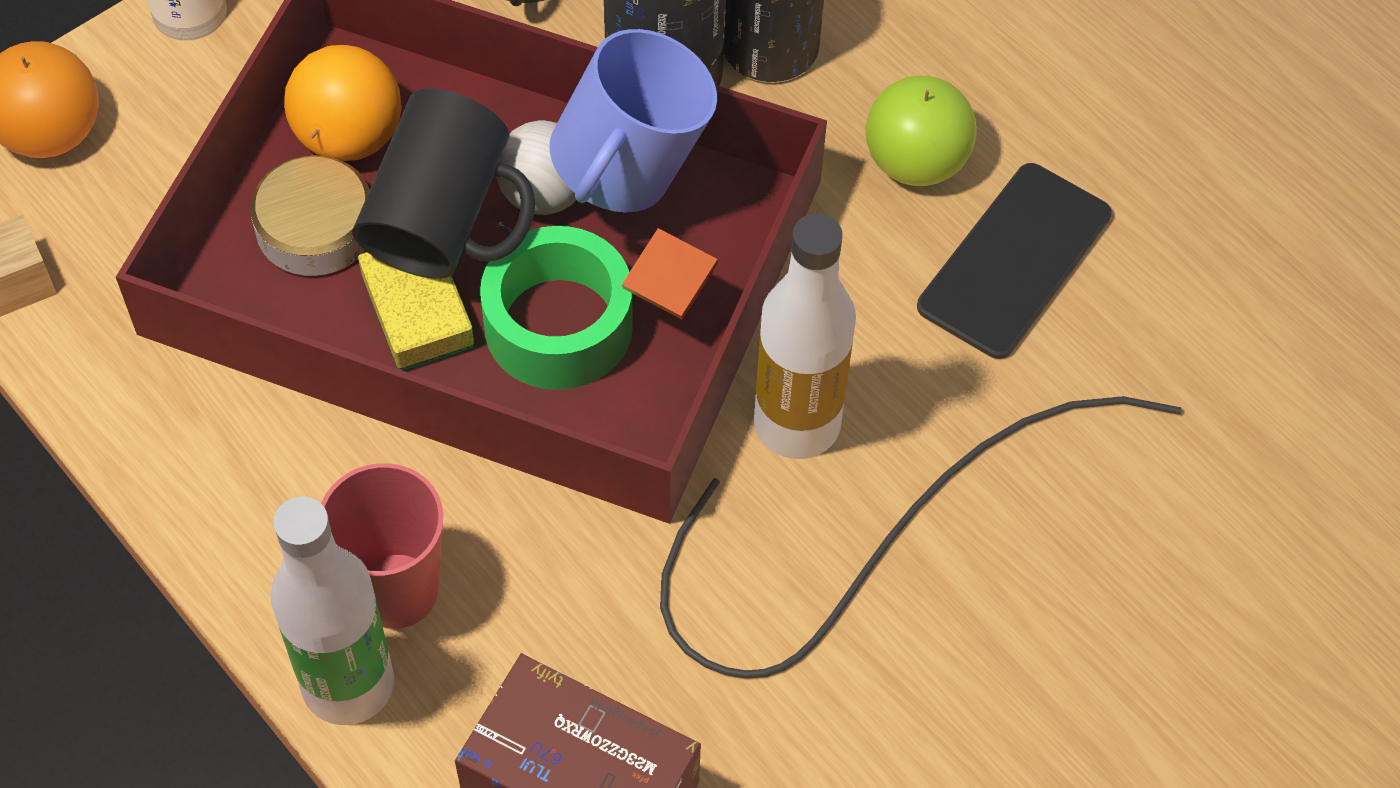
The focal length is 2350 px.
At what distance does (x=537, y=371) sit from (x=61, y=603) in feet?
2.97

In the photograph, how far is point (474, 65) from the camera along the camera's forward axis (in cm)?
174.6

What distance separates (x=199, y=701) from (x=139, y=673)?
0.07 m

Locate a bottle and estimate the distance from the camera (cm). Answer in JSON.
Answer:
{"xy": [805, 346], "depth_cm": 147.5}

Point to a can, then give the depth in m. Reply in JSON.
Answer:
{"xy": [309, 215], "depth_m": 1.646}

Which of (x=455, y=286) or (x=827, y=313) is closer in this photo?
(x=827, y=313)

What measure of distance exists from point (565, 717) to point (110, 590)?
1.02m

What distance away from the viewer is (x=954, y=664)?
152.6cm

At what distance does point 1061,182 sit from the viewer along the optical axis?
1707 mm

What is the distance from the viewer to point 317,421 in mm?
1607

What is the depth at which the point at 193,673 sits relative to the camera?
2274mm

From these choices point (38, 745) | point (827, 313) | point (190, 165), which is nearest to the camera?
point (827, 313)

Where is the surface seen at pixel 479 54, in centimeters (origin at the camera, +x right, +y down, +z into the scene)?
(-16.3, -25.0, 173.2)

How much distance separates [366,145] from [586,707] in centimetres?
46.8

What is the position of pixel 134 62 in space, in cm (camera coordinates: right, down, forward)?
(-42.3, -24.8, 175.7)

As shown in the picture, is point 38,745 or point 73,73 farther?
point 38,745

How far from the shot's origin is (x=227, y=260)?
166.8cm

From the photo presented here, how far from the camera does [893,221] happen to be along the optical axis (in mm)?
1697

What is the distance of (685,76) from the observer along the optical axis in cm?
162.7
